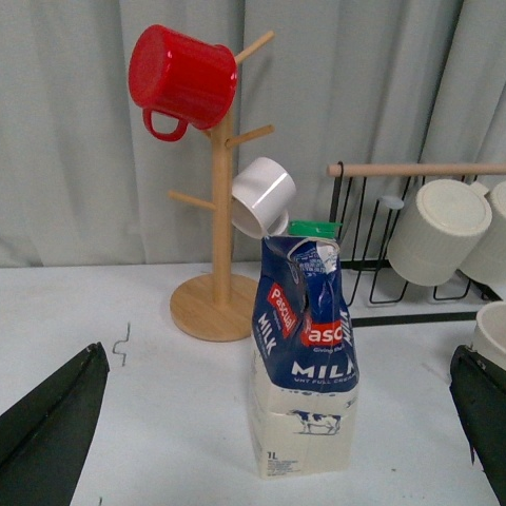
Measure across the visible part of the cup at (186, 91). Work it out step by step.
Physical size ≈ 9.2 cm
Opposite edges: (128, 72), (229, 105)
Apparent size = √((229 - 128)² + (105 - 72)²) = 106 px
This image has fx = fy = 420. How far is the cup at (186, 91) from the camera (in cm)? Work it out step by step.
Distance from the camera = focal length · physical size / apparent size = 420 · 9.2 / 106 = 36.5 cm
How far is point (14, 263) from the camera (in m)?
0.596
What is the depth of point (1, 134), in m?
0.483
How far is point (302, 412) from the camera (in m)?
0.294
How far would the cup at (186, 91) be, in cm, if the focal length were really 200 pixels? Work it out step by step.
Distance from the camera = focal length · physical size / apparent size = 200 · 9.2 / 106 = 17.4 cm
